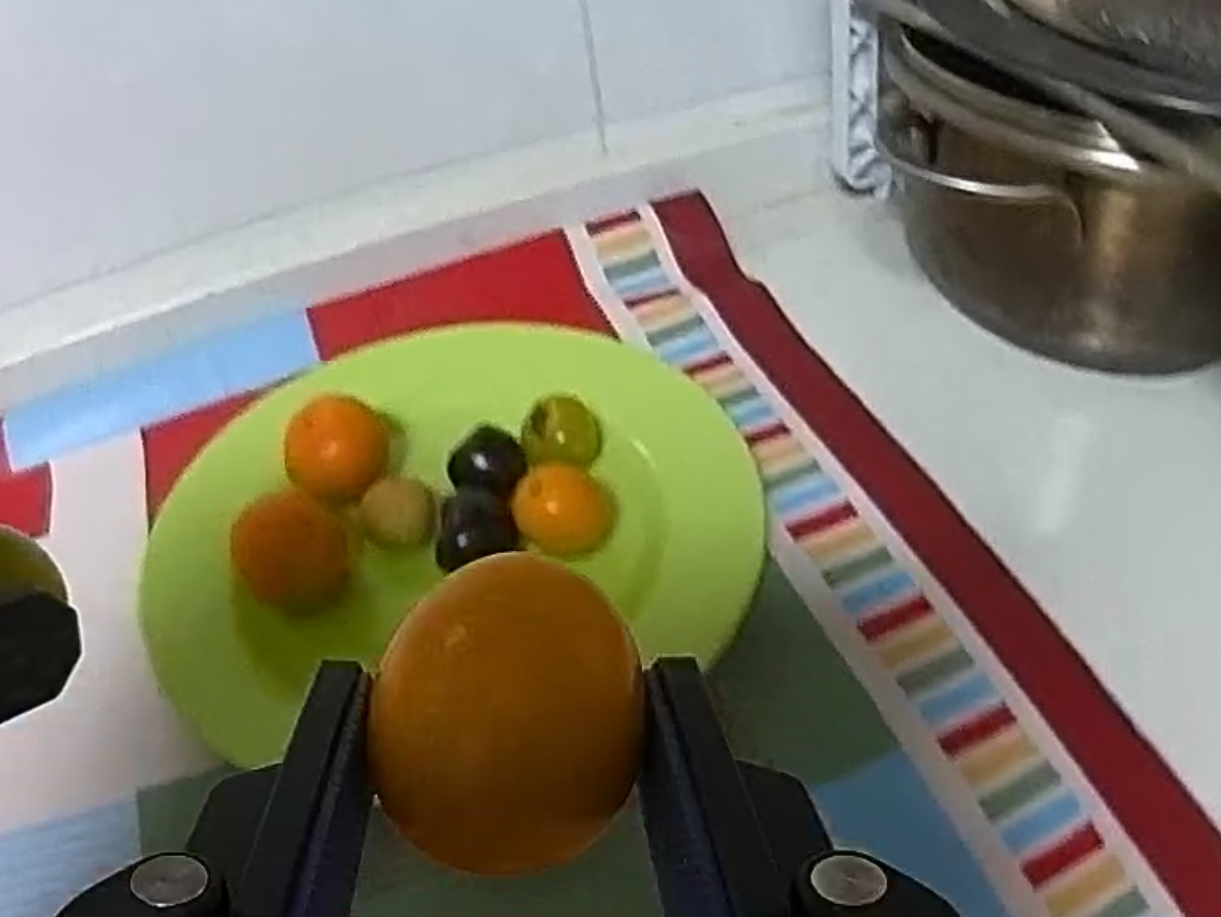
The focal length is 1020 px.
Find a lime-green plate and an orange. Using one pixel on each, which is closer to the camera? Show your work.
Lime-green plate: at (677, 563), depth ~ 32.6 cm
Orange: at (503, 697), depth ~ 10.5 cm
Depths: 10.5 < 32.6
Closer: orange
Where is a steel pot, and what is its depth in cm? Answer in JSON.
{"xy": [1082, 250], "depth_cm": 34.7}
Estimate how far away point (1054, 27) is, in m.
0.33
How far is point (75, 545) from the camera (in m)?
0.40
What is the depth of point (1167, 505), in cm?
32.1
